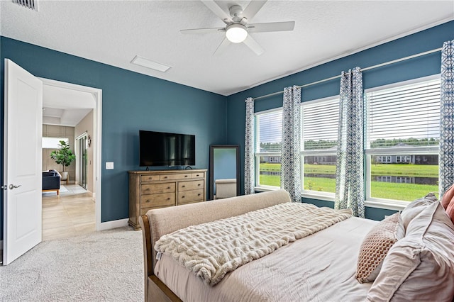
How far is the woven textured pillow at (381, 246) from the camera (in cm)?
107.6
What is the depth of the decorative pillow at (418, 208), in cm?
146.1
